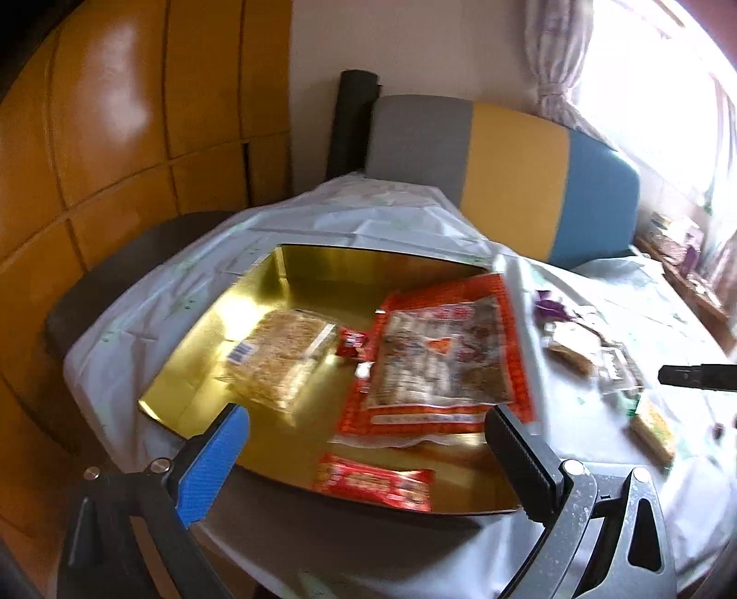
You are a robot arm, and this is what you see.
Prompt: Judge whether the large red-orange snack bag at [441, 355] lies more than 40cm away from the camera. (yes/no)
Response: no

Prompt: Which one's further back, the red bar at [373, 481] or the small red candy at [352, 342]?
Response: the small red candy

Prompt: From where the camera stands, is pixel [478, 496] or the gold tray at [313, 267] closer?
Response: pixel [478, 496]

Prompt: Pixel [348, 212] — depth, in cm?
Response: 55.4cm

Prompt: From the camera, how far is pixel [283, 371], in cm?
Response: 22.7cm

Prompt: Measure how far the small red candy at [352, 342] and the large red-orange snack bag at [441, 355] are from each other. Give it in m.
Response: 0.085m

